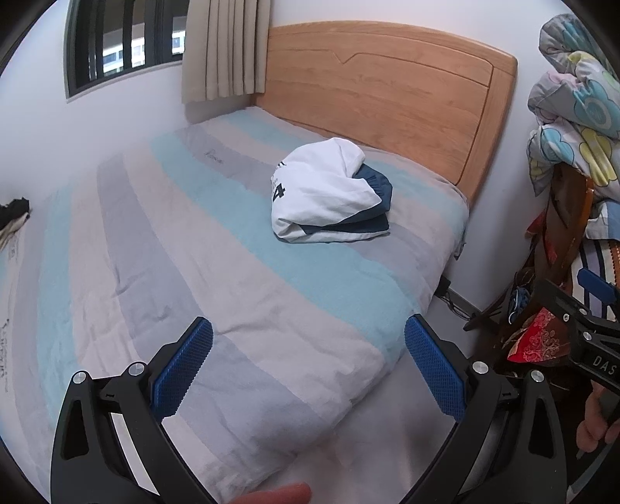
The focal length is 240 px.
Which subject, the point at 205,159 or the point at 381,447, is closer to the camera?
the point at 381,447

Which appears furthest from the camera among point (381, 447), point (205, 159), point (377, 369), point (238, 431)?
point (205, 159)

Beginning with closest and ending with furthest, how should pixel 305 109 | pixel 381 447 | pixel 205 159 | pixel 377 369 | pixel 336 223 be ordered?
pixel 377 369 → pixel 336 223 → pixel 381 447 → pixel 205 159 → pixel 305 109

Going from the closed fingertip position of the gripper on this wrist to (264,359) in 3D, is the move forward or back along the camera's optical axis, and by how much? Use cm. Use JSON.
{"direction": "forward", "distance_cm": 19.8}

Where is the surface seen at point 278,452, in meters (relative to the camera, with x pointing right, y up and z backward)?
(-0.038, -0.263, -0.237)

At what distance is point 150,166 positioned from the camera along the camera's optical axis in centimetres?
76.9

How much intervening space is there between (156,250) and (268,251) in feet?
0.859

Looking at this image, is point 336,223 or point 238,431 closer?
point 238,431

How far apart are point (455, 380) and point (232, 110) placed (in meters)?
1.546

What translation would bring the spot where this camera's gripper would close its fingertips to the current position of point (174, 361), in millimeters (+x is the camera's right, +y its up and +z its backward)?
(-48, -5, 58)

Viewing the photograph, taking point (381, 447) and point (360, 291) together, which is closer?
point (360, 291)

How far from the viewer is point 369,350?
35.2 cm

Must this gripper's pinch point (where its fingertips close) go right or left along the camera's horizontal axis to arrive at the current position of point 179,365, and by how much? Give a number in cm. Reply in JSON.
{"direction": "left", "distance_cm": 4.8}

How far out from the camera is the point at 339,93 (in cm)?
86.9

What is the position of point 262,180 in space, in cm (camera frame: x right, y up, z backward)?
(-13.5, 22.4, -69.6)

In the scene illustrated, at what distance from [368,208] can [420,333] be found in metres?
0.375

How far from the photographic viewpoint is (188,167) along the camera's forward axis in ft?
2.538

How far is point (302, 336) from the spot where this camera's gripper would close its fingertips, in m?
0.245

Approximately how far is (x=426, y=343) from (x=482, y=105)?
86.0 centimetres

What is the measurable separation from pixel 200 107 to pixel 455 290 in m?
1.658

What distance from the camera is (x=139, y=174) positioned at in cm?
72.6

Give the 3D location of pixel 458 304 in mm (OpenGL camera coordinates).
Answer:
(764, -252, -1014)

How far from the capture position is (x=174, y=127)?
1010 mm

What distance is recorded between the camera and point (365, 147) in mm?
903

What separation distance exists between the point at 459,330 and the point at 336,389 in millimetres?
968

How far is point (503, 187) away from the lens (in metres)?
0.648

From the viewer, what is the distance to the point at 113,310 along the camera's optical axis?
34.7 cm
